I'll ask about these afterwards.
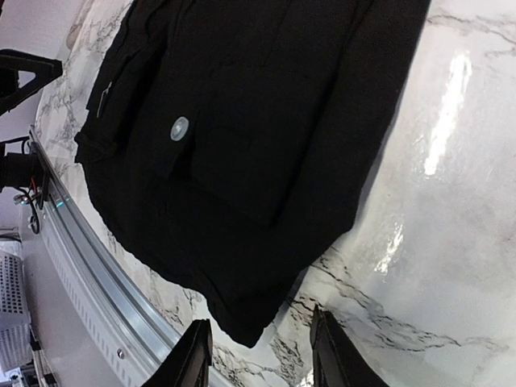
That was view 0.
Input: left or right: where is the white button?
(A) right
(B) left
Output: B
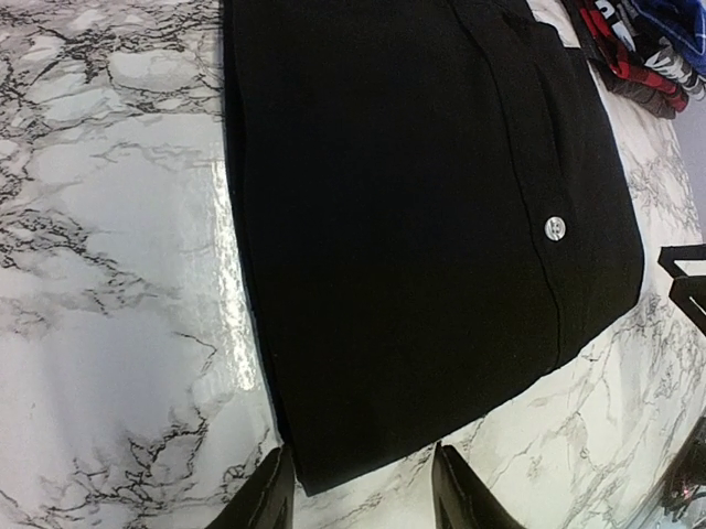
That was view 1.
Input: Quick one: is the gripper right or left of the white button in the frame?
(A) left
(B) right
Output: A
